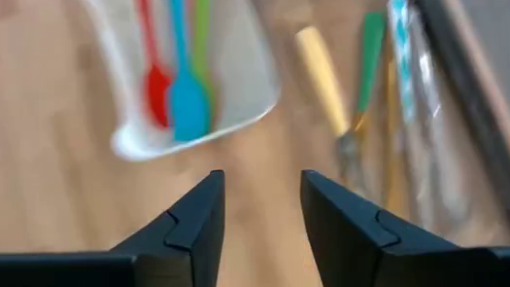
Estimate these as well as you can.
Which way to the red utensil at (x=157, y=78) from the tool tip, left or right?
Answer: left
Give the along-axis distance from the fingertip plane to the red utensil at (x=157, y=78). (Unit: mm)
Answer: about 209 millimeters
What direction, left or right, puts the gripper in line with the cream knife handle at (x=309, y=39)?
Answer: right
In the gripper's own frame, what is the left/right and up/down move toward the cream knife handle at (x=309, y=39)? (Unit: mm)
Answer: 60 millimeters right, then 31 millimeters up
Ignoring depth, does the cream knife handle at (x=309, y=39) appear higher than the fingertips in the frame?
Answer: yes
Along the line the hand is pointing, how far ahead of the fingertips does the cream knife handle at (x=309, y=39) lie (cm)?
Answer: about 23.9 centimeters
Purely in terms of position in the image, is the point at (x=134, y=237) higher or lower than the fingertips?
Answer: lower
